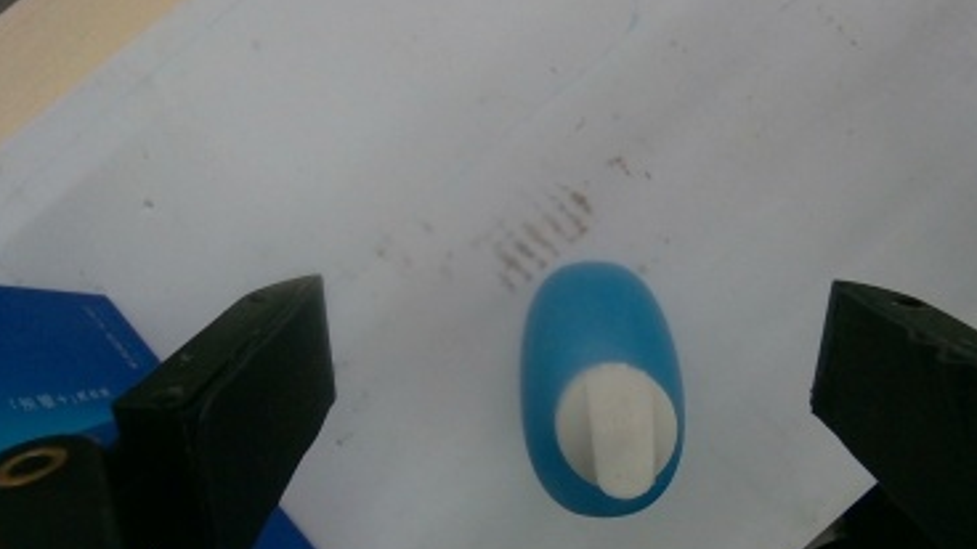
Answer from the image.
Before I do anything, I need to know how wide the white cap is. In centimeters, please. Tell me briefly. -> 3.2 cm or so.
